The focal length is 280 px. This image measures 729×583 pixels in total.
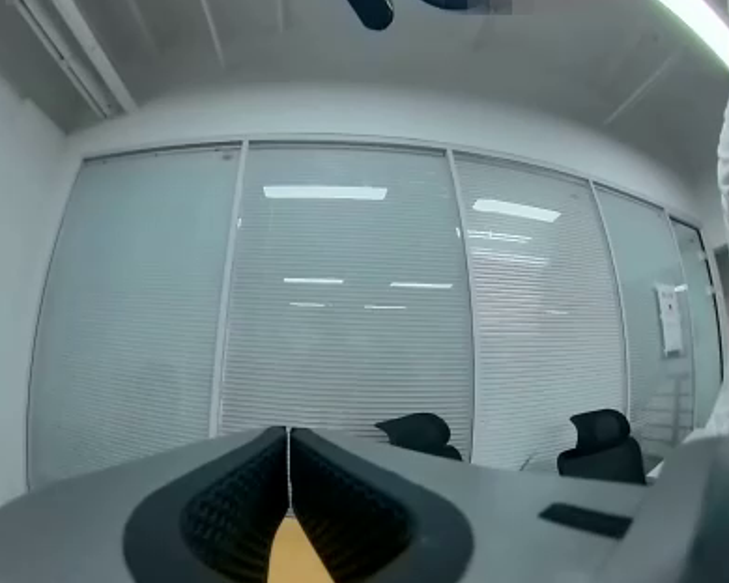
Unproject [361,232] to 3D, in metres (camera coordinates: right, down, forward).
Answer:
(-0.008, -0.265, 1.274)

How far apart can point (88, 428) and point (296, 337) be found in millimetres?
1081

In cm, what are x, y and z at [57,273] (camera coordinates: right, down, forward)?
(-157.1, -9.7, 91.6)

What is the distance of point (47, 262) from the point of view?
89.6 cm

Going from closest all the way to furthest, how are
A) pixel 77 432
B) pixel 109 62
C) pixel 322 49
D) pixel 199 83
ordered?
pixel 77 432 → pixel 109 62 → pixel 199 83 → pixel 322 49

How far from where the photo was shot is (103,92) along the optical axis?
100.5 cm

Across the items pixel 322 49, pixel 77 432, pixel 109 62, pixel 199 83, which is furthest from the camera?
pixel 322 49

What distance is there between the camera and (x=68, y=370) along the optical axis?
83.8 cm

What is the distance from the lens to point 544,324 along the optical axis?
4.460 ft

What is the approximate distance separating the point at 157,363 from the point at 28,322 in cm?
85.9

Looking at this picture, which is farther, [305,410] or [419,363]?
[419,363]

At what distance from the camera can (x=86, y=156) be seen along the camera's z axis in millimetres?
1064

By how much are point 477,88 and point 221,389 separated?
2.399 metres

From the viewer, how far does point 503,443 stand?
117.7 centimetres

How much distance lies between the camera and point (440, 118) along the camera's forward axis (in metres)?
1.577

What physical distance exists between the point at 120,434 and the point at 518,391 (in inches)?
70.48

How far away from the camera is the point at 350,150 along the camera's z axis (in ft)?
4.528

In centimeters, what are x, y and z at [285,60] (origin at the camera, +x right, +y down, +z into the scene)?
(-43.1, -152.0, 149.0)

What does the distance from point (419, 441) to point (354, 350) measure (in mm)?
424

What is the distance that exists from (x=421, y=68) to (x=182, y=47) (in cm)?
172.4

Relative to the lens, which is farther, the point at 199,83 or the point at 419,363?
the point at 199,83

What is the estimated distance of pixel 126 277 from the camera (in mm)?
1003

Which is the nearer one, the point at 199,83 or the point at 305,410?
the point at 305,410
